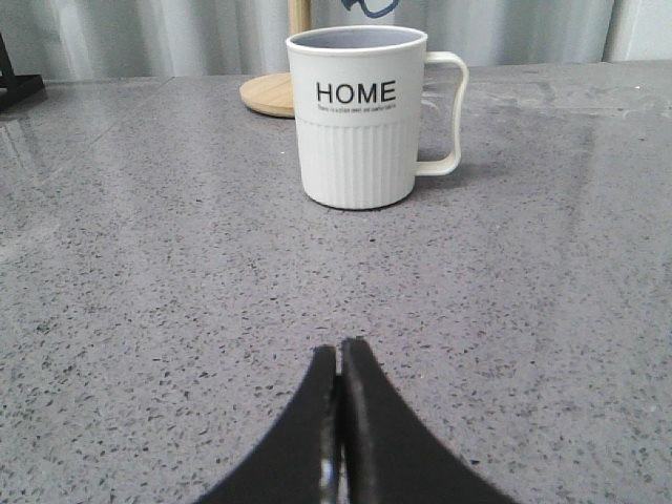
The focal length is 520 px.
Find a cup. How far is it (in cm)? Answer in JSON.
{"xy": [358, 76], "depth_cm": 28.3}
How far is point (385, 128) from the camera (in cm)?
30.3
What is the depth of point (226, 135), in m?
0.461
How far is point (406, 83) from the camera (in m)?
0.295
